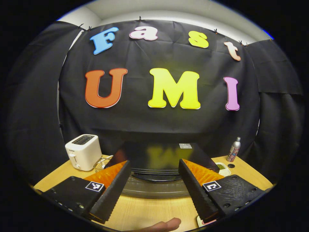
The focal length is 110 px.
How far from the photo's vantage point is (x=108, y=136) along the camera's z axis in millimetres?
577

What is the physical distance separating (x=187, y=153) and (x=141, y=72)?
0.560 m

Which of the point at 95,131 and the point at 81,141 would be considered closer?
the point at 81,141

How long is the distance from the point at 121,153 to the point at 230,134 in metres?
0.754

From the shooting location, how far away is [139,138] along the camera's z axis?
581 mm

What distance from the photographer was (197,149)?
1.088 ft

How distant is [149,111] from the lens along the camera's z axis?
0.582 m

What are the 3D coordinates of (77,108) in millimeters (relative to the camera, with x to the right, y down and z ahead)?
(-519, -60, 549)

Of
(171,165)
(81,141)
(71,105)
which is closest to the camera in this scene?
(171,165)

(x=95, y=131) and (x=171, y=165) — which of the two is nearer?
(x=171, y=165)

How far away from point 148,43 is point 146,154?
2.569 ft

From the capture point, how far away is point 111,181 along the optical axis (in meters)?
0.078

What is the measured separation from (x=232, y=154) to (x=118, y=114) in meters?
0.722

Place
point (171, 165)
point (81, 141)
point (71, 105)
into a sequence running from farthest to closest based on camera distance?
point (71, 105) → point (81, 141) → point (171, 165)

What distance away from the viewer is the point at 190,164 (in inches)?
4.58

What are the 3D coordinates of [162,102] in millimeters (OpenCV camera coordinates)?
(46, -90, 589)

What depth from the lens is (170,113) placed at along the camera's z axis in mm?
585

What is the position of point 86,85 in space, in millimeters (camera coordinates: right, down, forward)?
(-453, -231, 547)

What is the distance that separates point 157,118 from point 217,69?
61.6 cm

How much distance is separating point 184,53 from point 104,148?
942 mm

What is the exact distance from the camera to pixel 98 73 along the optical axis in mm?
554

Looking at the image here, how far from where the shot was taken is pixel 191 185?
0.078 metres

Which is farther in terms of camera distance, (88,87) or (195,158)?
(88,87)
